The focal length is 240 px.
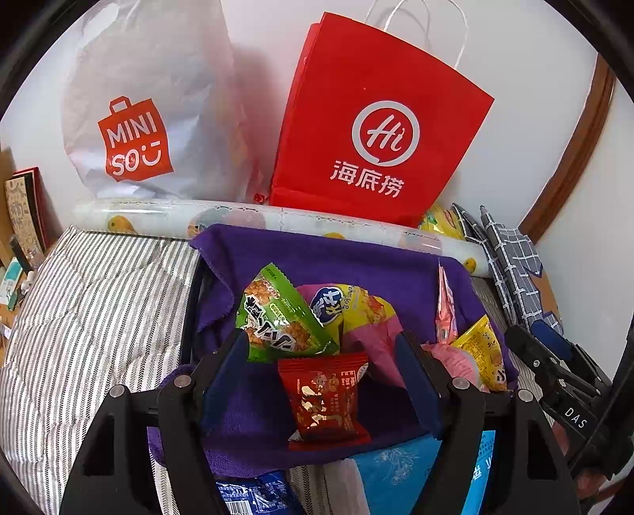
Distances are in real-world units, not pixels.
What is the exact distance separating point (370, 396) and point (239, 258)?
0.597ft

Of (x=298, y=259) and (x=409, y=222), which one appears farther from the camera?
(x=409, y=222)

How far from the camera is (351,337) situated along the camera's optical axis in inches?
6.20

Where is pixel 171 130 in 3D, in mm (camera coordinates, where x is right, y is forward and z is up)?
(-146, 175, 135)

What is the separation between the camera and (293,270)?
0.259 meters

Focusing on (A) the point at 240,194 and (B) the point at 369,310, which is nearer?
(B) the point at 369,310

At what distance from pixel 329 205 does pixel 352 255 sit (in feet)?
0.263

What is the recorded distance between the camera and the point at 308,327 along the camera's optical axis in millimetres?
143

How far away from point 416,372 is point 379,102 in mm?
263

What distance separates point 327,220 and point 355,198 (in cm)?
6.9

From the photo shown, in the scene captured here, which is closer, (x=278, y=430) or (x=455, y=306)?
(x=278, y=430)

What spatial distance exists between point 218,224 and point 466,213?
18.06 inches

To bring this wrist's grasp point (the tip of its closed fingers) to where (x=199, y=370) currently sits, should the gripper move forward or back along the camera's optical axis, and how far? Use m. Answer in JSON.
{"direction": "back", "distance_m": 0.056}

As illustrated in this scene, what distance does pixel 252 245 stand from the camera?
0.797 feet

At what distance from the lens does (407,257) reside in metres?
0.301

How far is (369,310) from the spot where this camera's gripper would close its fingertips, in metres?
0.058

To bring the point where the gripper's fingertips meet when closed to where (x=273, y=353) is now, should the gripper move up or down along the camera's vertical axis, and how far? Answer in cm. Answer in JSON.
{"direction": "down", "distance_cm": 2.0}

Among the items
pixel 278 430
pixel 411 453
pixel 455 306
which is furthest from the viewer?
pixel 455 306

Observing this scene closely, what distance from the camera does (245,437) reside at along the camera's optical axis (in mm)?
133

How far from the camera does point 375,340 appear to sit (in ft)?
0.525

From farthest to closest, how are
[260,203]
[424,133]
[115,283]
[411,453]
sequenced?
[260,203], [424,133], [115,283], [411,453]

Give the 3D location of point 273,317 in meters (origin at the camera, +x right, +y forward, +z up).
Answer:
(-0.029, 0.145, -0.029)

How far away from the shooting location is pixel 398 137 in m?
0.249

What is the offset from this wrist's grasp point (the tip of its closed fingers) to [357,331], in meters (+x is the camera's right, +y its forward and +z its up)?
(0.024, 0.029, -0.007)

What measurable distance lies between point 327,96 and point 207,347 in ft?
0.860

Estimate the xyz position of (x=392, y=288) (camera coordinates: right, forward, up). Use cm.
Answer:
(8.6, 28.7, -2.3)

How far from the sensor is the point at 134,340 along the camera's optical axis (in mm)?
154
